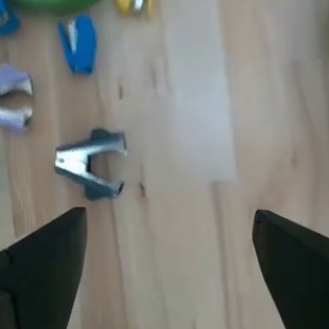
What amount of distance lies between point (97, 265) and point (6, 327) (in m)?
0.212

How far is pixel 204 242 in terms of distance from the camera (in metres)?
0.263

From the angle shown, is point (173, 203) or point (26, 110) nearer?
point (26, 110)

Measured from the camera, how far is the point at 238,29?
26.1 cm

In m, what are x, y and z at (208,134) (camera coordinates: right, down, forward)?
(0.033, -0.023, 0.261)

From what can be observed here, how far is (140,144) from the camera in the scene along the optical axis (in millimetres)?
259

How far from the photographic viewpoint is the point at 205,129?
261mm

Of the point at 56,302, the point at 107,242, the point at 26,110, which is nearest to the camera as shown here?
the point at 56,302

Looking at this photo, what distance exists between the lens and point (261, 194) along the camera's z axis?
0.870 ft

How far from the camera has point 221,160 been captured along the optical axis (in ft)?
0.862

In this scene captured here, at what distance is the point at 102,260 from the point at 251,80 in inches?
7.01

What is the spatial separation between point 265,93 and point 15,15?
0.196 meters

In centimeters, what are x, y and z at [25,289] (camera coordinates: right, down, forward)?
(-2.6, 2.4, 6.2)

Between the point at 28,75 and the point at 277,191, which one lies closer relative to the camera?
the point at 28,75

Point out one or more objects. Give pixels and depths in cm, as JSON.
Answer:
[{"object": "grey stapler remover", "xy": [75, 160], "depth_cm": 24.0}]

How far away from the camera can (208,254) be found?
264 millimetres

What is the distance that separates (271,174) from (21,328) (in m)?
0.232

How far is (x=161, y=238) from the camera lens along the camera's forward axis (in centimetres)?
26.1
